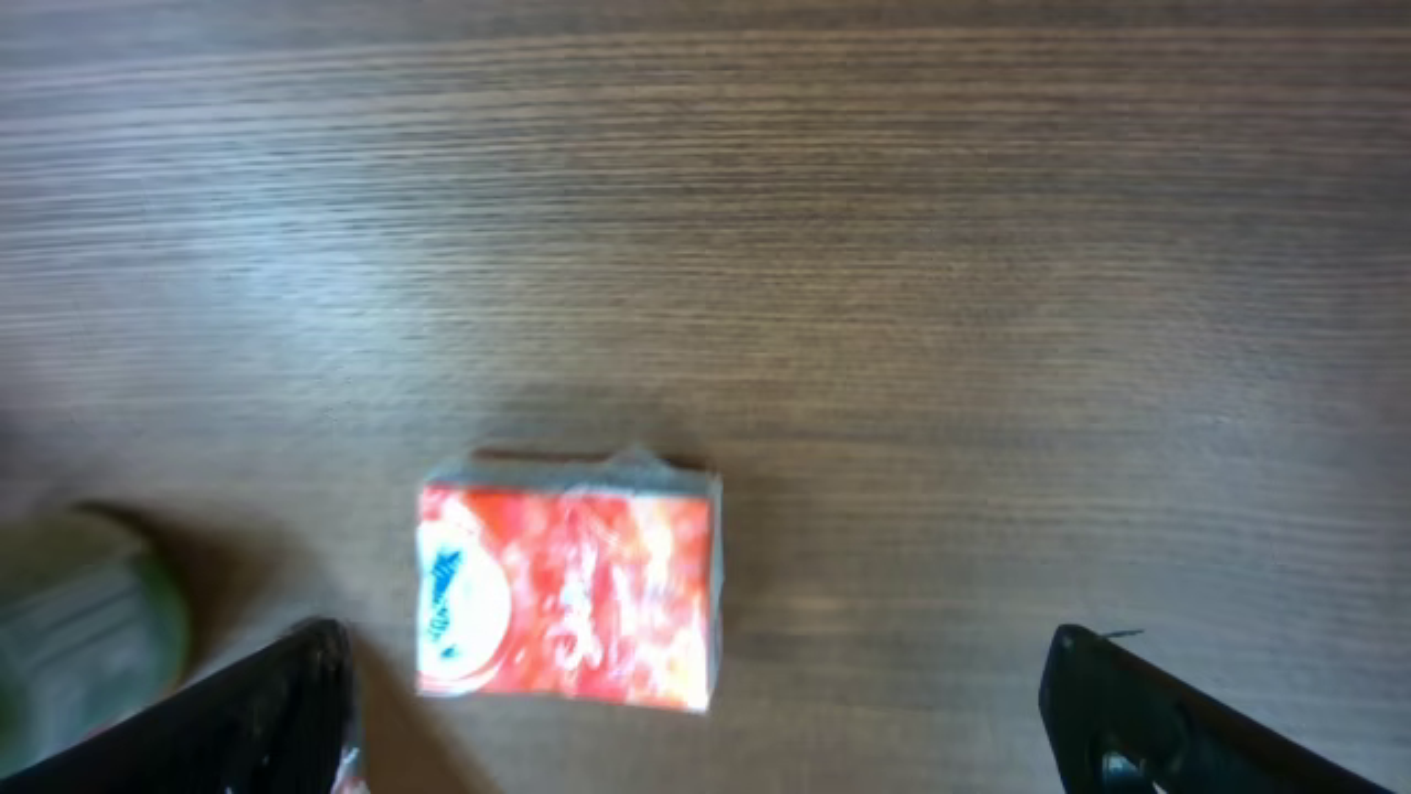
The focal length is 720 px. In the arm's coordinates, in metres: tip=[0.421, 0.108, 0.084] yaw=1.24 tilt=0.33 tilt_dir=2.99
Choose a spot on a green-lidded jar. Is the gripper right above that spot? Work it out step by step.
Green-lidded jar: pixel (95, 625)
Where the gripper would land: (717, 520)
Gap right in the picture ≈ -0.151 m
Gap up in the picture ≈ -0.030 m
Picture right, in the arm's axes = (cos(yaw), sin(yaw)) = (cos(1.24), sin(1.24)) = (0.325, 0.946)
Picture up, in the arm's axes = (-sin(yaw), cos(yaw)) = (-0.946, 0.325)
Move = gap right · picture right + gap up · picture up = -0.151 · (0.325, 0.946) + (-0.030) · (-0.946, 0.325) = (-0.021, -0.153) m
Goal = tip + move = (0.421, 0.108) + (-0.021, -0.153) = (0.400, -0.045) m
Length of the move = √((-0.021)² + (-0.153)²) = 0.154 m
Lined up (within 0.02 m)? 0.154 ≥ 0.02, so no
